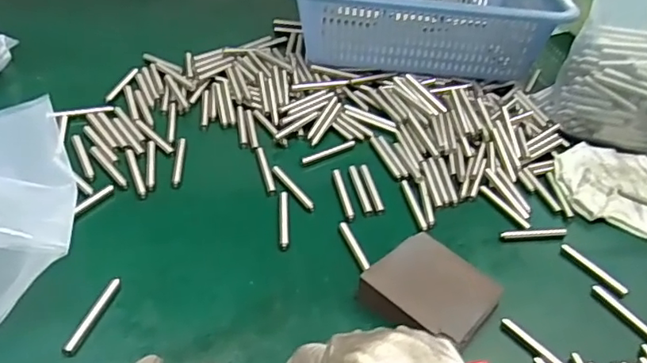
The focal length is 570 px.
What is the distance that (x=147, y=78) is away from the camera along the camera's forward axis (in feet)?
1.964

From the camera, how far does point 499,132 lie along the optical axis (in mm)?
551

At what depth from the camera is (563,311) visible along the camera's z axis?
0.421 meters

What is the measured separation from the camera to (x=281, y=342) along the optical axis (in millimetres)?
387

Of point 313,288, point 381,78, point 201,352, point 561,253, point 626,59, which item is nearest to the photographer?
point 201,352

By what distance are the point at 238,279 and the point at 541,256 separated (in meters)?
0.245

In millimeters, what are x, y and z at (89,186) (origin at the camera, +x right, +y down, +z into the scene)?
(-193, 4, 479)

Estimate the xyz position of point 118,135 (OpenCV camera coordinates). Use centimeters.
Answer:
(-18.8, -4.3, 53.0)

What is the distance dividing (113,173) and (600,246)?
42.7 cm

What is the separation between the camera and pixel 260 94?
1.913 feet

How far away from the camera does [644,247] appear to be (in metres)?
0.482

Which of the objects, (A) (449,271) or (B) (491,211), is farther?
(B) (491,211)

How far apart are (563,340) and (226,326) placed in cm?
23.8

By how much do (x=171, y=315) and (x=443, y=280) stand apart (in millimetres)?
193

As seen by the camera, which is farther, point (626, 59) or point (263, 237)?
point (626, 59)

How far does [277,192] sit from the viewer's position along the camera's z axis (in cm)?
49.1

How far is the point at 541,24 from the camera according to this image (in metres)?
0.565

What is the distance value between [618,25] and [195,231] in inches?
17.12

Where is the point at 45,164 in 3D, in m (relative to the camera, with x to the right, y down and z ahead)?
(-0.236, -0.015, 0.494)

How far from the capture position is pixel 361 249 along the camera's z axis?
1.459 ft

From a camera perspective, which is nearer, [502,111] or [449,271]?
[449,271]

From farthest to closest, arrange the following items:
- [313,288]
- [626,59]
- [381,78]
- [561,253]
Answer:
[381,78]
[626,59]
[561,253]
[313,288]

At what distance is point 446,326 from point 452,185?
0.540ft
